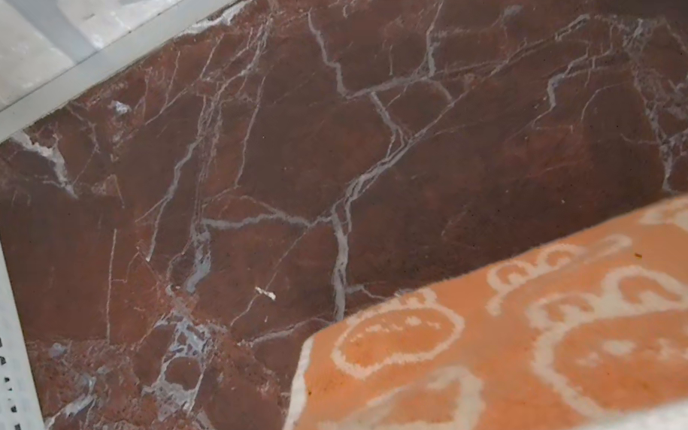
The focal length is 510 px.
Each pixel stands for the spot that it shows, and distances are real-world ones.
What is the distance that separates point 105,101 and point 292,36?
121 millimetres

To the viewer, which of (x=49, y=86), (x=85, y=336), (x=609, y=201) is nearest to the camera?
(x=609, y=201)

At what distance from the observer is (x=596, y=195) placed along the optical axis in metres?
0.248

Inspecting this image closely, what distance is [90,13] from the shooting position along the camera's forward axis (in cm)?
30.4

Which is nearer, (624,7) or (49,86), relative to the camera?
(624,7)

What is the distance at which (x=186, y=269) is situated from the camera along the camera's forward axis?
0.268 meters

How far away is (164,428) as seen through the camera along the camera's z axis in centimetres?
25.2

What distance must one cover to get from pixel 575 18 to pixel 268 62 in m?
0.156

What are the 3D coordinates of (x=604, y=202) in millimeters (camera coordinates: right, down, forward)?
(115, -5, 247)

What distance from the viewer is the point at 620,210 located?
9.63 inches

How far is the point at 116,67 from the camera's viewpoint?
0.308 meters

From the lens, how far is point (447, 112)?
266mm

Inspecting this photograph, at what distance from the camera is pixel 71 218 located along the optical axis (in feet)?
0.932

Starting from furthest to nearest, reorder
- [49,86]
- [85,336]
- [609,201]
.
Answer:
1. [49,86]
2. [85,336]
3. [609,201]

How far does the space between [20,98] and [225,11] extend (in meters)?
0.158

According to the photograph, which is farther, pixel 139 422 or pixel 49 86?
pixel 49 86

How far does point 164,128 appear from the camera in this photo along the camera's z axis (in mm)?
287

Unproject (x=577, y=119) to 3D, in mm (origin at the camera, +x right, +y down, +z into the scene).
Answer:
(107, -41, 256)

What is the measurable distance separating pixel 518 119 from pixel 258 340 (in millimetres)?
164

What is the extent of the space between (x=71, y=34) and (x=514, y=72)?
265mm

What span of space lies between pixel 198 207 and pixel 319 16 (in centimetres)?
12.1

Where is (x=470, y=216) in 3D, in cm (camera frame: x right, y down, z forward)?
(5.8, 0.1, 25.3)
